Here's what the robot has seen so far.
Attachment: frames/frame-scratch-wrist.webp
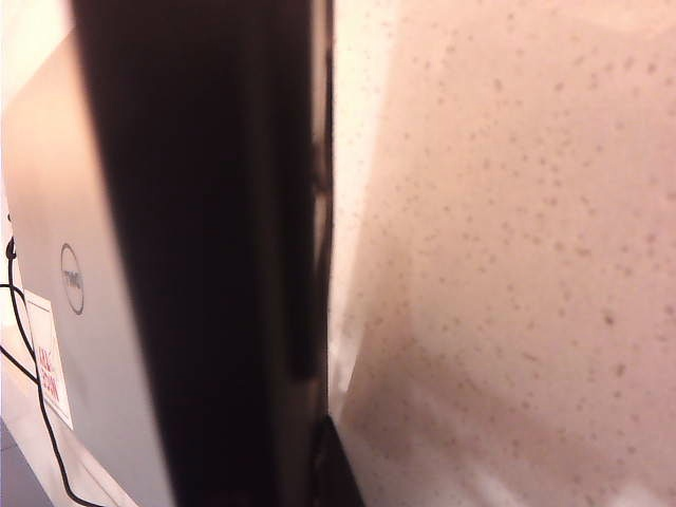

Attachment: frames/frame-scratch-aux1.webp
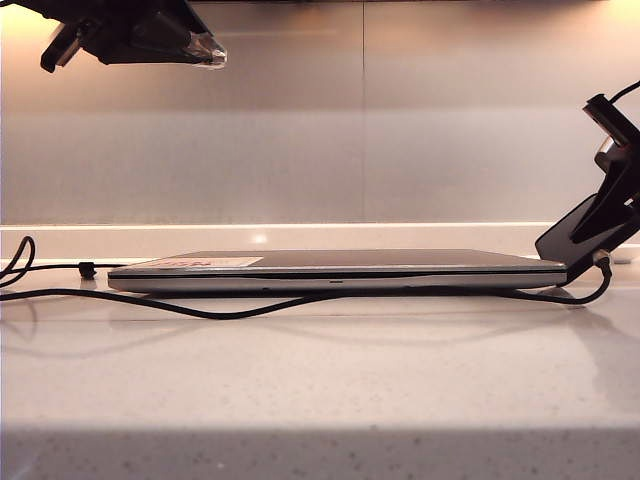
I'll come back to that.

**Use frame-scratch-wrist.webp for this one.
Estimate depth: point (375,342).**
Approx. 0.133 m.

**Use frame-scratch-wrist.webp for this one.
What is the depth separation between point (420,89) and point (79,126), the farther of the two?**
Approx. 0.115 m.

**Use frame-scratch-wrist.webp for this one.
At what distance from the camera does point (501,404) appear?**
Approx. 0.107 m.

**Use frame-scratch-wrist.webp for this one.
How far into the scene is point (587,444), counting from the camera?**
Approx. 0.095 m.

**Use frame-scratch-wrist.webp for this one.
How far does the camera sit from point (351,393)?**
Approx. 0.144 m.

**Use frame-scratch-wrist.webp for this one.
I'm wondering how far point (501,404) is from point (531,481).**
Approx. 0.017 m.

